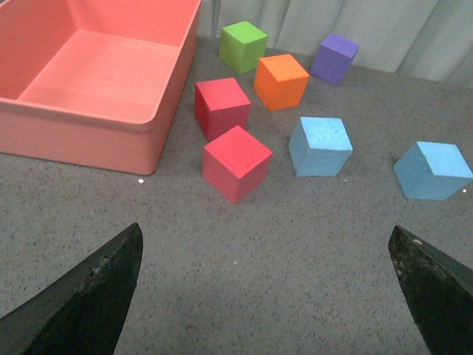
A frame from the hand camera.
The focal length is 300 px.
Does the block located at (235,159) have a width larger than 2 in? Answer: yes
